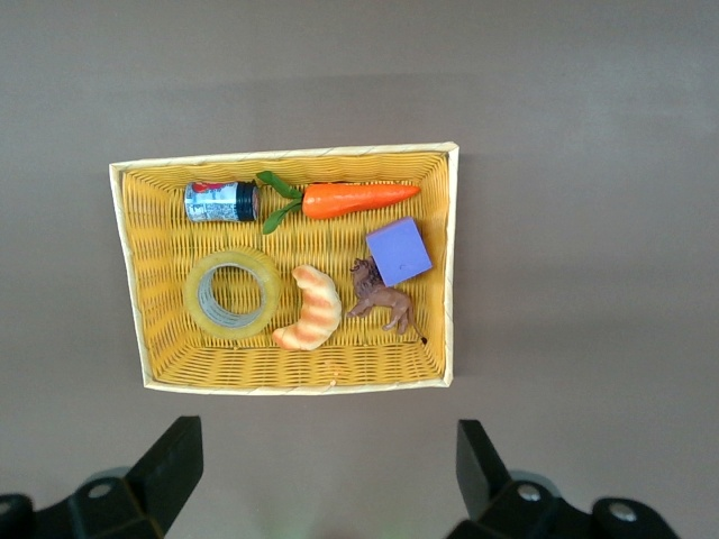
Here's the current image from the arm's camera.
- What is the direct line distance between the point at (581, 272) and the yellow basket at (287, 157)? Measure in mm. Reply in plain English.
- The straight-line distance between the point at (581, 272) and the yellow basket at (287, 157) is 403mm.
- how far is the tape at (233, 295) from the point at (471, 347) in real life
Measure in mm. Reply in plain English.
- In the real scene, the point at (471, 347) and the tape at (233, 295) are separated by 329mm, point to point.
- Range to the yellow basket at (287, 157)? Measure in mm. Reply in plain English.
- The scene depth at the yellow basket at (287, 157) is 481mm.
